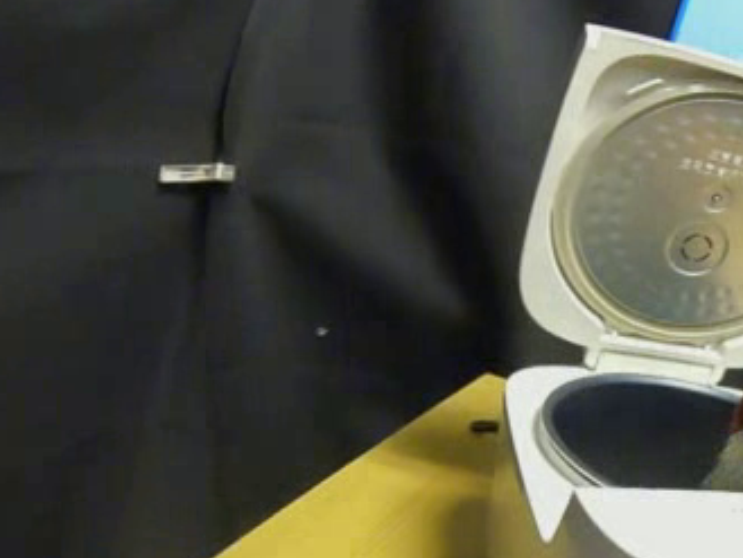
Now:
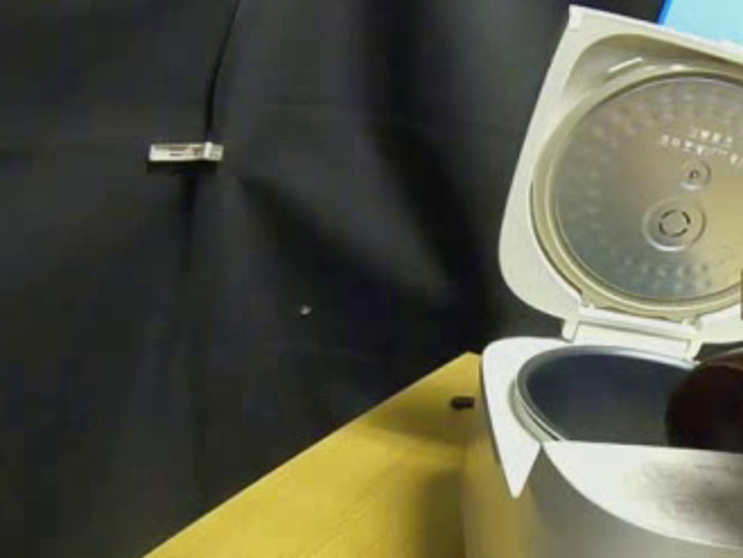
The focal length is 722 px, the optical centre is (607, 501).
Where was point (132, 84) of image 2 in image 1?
[140, 103]
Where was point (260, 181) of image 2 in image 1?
[273, 203]
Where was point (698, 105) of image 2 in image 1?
[720, 126]
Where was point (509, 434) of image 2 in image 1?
[533, 465]
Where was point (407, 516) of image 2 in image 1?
[431, 545]
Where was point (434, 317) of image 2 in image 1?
[453, 340]
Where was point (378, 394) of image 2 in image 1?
[398, 419]
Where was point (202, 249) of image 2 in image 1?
[215, 272]
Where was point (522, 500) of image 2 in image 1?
[553, 542]
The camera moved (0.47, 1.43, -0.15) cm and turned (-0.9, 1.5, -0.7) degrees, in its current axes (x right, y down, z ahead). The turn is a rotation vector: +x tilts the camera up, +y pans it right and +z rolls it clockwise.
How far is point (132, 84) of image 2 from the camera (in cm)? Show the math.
Match in image 1: (140, 103)
Lens distortion: too large to triangulate
Depth ~ 53.2 cm
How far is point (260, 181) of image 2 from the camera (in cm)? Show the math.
Match in image 1: (273, 203)
Lens distortion: too large to triangulate
Depth ~ 72.2 cm
